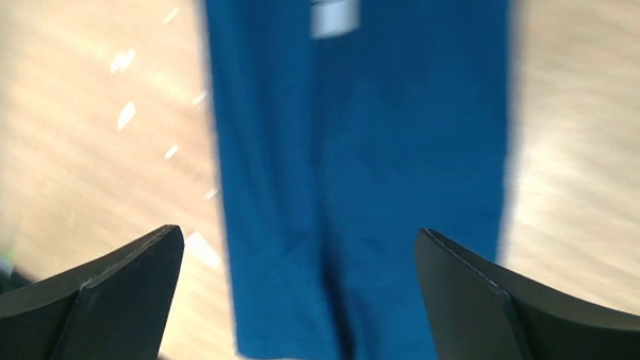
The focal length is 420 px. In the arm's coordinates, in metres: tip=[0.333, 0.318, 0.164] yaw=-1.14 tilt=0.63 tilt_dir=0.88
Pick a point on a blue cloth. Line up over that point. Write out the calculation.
Blue cloth: pixel (363, 137)
Going straight down, the gripper lands at: (363, 147)
Gap right in the image ≈ -0.001 m
Gap up in the image ≈ 0.008 m
Image right, in the arm's axes = (cos(yaw), sin(yaw)) = (cos(-1.14), sin(-1.14)) = (0.418, -0.909)
Image up, in the arm's axes = (-sin(yaw), cos(yaw)) = (0.909, 0.418)
Move = gap right × image right + gap up × image up = -0.001 × (0.418, -0.909) + 0.008 × (0.909, 0.418) = (0.007, 0.004) m
Target = tip + move = (0.333, 0.318) + (0.007, 0.004) = (0.340, 0.322) m
Distance to move = √(0.007² + 0.004²) = 0.008 m
Lined up before the move (within 0.02 m)? 0.008 < 0.02, so yes
